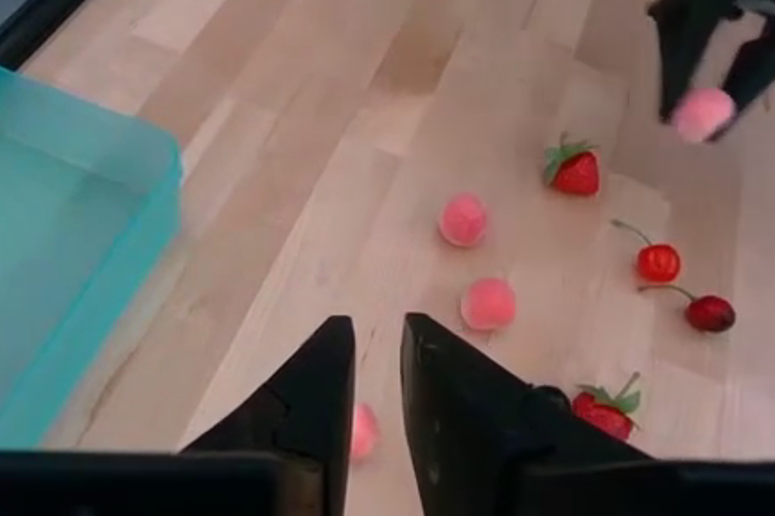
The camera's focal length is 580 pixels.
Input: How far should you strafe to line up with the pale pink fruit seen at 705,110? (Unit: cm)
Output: 22.5 cm right to line up with the pale pink fruit seen at 705,110.
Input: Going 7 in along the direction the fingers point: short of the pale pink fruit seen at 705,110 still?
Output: yes
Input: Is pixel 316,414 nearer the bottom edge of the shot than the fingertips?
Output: Yes.
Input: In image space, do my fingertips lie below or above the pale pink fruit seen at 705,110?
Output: The fingertips appear below the pale pink fruit seen at 705,110 in the picture.
